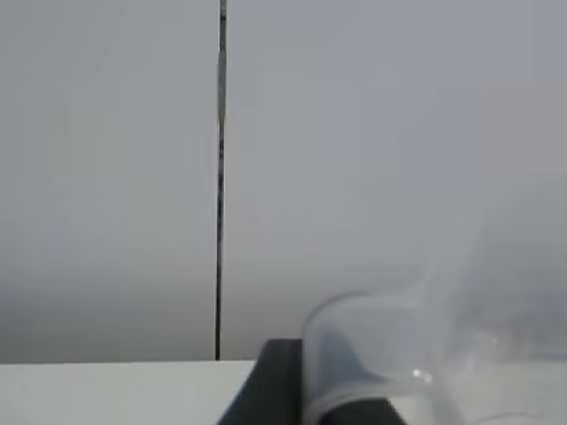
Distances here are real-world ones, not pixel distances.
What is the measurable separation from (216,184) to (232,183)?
0.012 meters

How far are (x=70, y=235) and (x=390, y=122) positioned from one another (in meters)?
0.237

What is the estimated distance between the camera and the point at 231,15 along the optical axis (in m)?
0.443

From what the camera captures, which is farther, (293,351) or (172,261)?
(172,261)

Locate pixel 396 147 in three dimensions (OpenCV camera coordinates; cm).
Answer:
(8.1, -4.7, 50.5)

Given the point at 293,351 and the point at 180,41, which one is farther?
the point at 180,41

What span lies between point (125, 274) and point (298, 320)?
0.141 m

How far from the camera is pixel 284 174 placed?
19.81 inches

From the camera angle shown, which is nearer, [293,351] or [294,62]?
[293,351]

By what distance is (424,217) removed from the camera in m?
0.539

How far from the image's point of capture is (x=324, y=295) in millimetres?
562

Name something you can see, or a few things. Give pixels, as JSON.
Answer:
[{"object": "clear rice scoop", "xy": [553, 350]}]

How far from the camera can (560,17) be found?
47.1 cm

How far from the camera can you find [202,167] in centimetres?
49.1

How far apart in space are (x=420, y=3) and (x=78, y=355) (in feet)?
1.184

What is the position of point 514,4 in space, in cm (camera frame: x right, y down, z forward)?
(15.2, -13.7, 46.3)

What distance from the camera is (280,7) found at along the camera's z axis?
44.3 cm

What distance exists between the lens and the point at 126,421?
1.410ft
